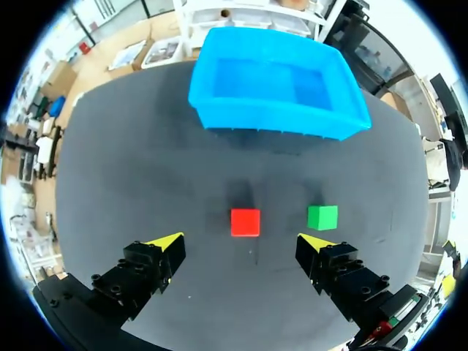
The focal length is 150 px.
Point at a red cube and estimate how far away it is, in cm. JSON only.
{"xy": [244, 219], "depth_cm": 16.0}
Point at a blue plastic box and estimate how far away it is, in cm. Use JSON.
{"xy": [259, 80], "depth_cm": 21.5}
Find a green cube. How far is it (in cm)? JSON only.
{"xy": [322, 217], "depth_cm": 16.6}
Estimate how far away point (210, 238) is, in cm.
18.1
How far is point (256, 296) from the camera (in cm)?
17.4
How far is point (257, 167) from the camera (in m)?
0.197
